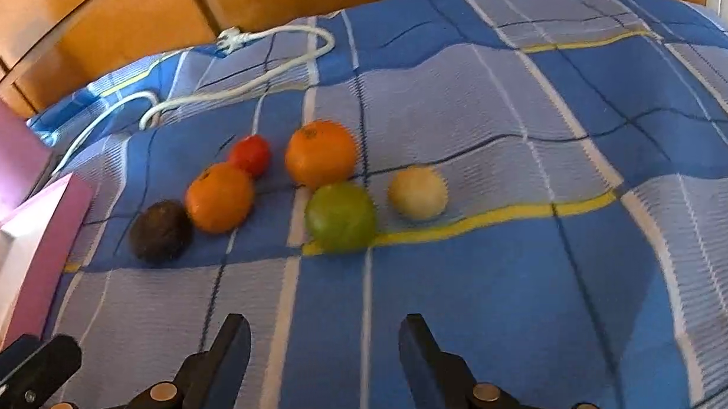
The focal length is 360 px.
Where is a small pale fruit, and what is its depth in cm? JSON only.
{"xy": [418, 192], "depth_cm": 15.6}
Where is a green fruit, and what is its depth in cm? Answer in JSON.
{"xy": [339, 210], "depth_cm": 15.6}
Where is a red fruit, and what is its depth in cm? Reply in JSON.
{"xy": [251, 155], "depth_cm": 21.6}
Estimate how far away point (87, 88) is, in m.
0.420
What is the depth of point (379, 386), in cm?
12.5
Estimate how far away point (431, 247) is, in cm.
15.6
